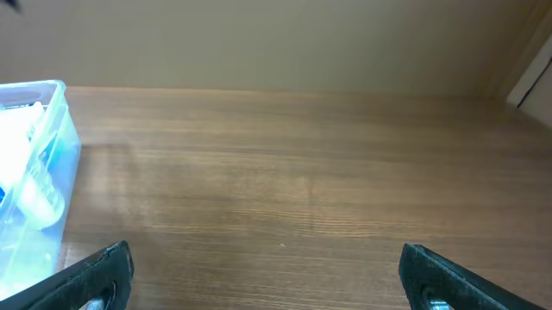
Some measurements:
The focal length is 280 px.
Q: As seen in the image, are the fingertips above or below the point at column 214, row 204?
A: Below.
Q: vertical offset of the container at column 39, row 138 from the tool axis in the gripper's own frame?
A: Down by 2.5 cm.
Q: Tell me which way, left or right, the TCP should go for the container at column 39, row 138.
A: Left.
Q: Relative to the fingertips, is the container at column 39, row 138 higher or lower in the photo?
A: Higher.
